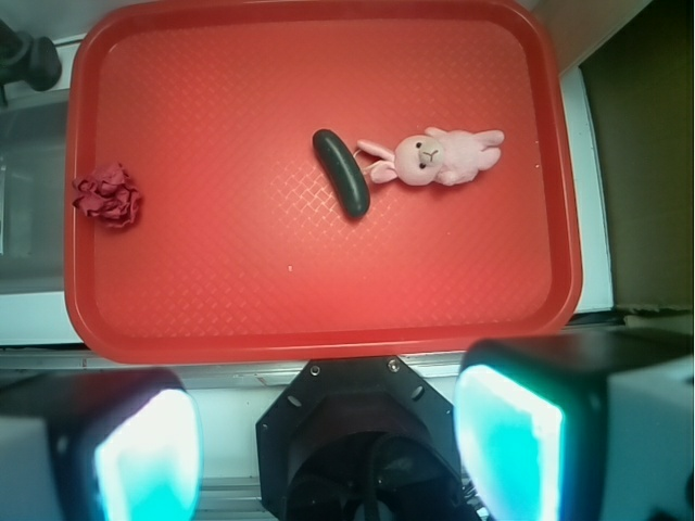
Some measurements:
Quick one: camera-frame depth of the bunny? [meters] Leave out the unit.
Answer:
0.262
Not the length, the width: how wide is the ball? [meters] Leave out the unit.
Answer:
0.046
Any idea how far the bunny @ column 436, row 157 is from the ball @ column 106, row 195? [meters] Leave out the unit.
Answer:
0.256
